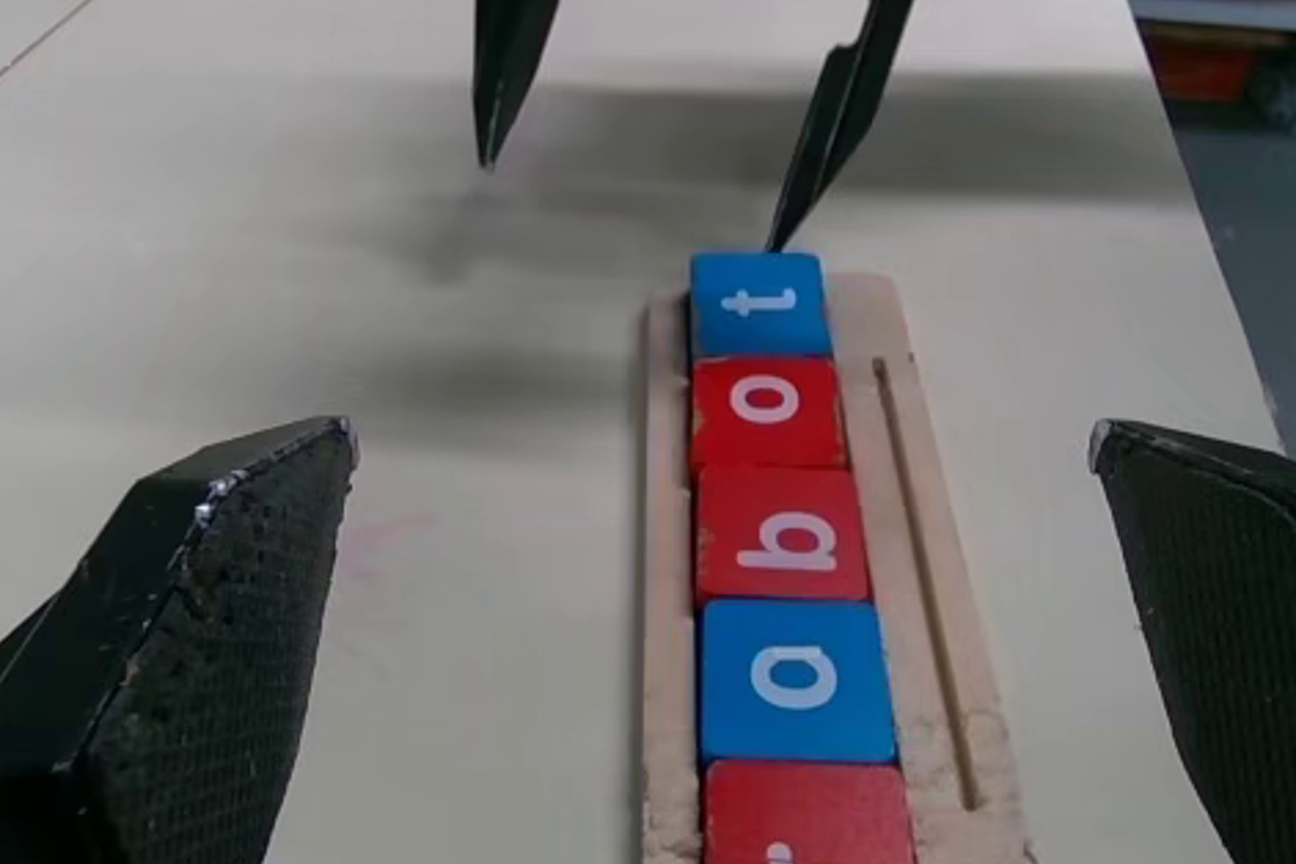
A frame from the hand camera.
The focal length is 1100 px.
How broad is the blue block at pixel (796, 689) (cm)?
3.1 centimeters.
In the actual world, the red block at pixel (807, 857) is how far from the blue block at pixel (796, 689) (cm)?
2.8 centimeters.
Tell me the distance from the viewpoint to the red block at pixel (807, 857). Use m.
0.160 meters.
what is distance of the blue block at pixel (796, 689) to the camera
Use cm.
18.0 centimeters.
